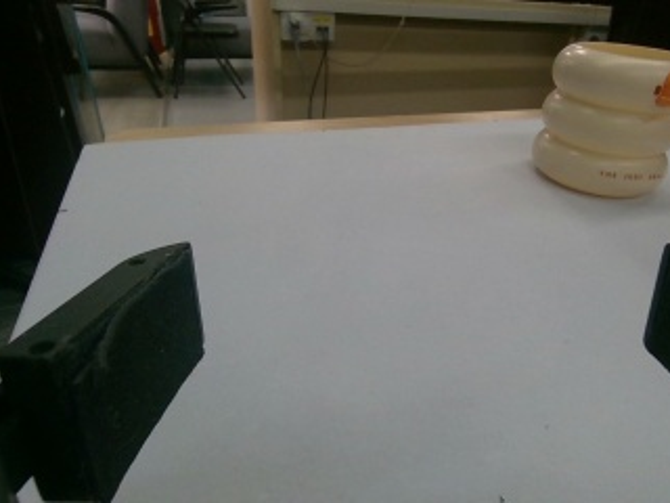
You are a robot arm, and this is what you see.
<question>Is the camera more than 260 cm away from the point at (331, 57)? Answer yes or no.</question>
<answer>no</answer>
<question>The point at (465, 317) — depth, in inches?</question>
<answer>8.4 in</answer>
